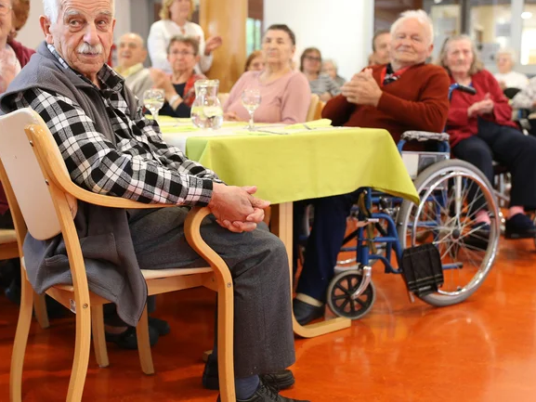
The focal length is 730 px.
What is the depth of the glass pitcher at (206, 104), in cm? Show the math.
Edges: (208, 79), (206, 128)
Actual size ≈ 17.7 cm
Apparent size = √((208 - 206)² + (128 - 79)²) = 49 px
Depth = focal length × actual size / apparent size = 730 × 17.7 / 49 = 263.7 cm
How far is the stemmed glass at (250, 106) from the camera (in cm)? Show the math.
Edges: (251, 88), (251, 129)
Actual size ≈ 15.1 cm
Apparent size = 129 - 88 = 41 px
Depth = focal length × actual size / apparent size = 730 × 15.1 / 41 = 268.9 cm
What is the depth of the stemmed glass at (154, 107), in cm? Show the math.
Edges: (159, 88), (156, 122)
Actual size ≈ 13.0 cm
Apparent size = √((159 - 156)² + (122 - 88)²) = 34 px
Depth = focal length × actual size / apparent size = 730 × 13.0 / 34 = 279.1 cm
